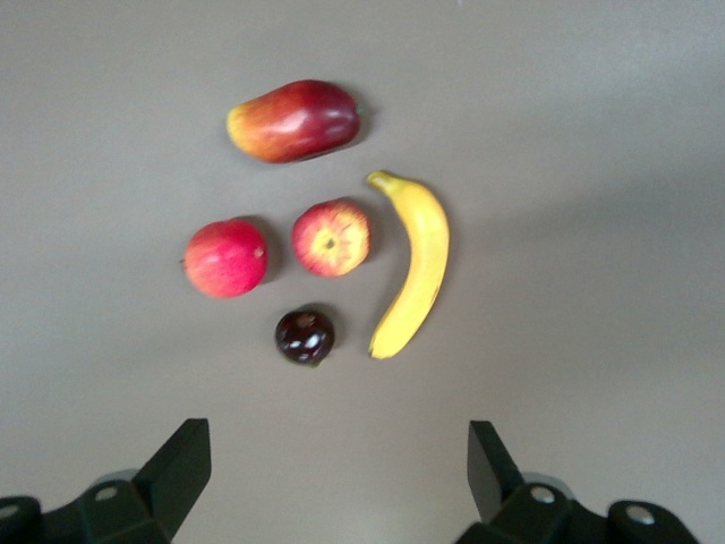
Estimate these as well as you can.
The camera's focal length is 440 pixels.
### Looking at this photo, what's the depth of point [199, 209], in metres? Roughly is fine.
0.46 m

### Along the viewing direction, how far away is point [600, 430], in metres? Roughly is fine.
0.48 m

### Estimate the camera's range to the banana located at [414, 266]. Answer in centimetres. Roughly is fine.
42 cm

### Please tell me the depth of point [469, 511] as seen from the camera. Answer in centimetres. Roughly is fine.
54 cm

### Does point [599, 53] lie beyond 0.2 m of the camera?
yep

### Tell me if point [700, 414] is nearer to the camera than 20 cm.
nope

